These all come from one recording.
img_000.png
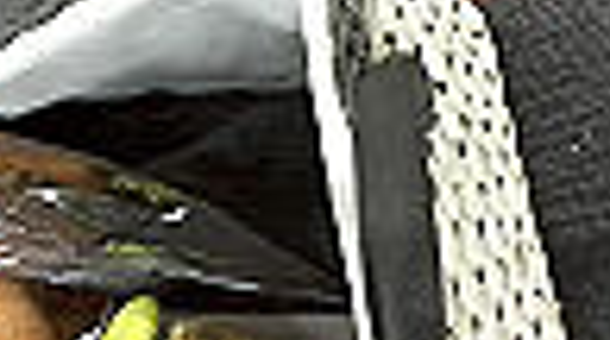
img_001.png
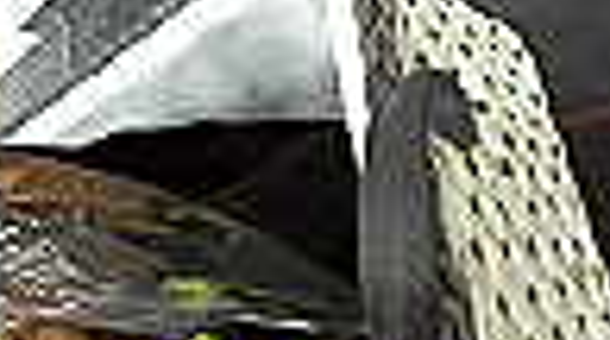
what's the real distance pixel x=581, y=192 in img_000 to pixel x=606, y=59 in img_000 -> My estimate is 7.4 cm.
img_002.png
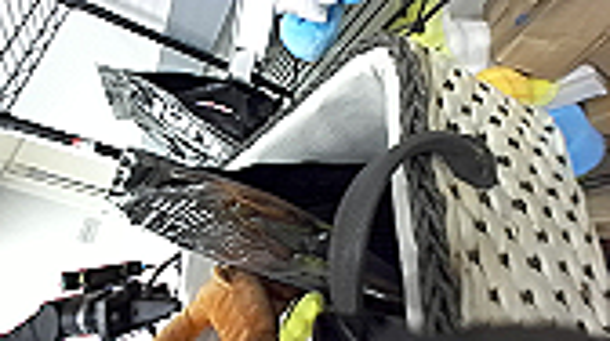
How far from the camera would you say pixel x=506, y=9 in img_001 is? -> 86.1 cm.
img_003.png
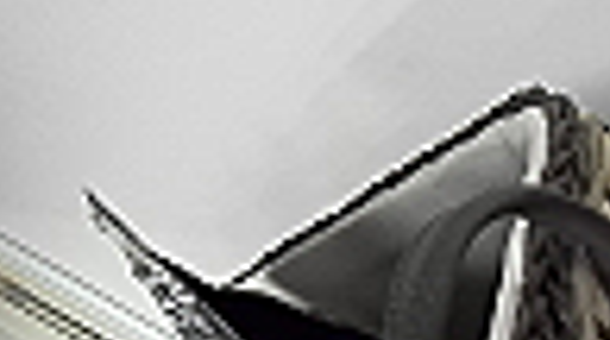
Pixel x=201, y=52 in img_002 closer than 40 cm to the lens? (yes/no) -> no
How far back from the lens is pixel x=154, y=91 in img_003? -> Looks like 67.2 cm.
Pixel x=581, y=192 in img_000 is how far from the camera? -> It's 30.7 cm away.
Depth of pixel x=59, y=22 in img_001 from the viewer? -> The camera is 202.3 cm from pixel x=59, y=22 in img_001.
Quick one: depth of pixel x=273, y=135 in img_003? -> About 64.9 cm from the camera.
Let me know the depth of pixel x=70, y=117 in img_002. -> I'd estimate 121.0 cm.
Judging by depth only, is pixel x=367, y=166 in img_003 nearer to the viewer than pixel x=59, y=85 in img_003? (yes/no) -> yes
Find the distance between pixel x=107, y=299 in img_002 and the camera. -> 40.4 cm.
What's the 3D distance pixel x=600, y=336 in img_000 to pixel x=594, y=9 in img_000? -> The distance is about 18.3 cm.
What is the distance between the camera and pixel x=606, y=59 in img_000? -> It's about 29.2 cm away.
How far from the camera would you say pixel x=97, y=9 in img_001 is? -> Around 181.7 cm.
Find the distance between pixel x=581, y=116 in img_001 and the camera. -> About 78.7 cm from the camera.
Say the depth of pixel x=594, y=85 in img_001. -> About 77.4 cm from the camera.
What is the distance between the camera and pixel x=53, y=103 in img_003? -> Estimated at 79.7 cm.
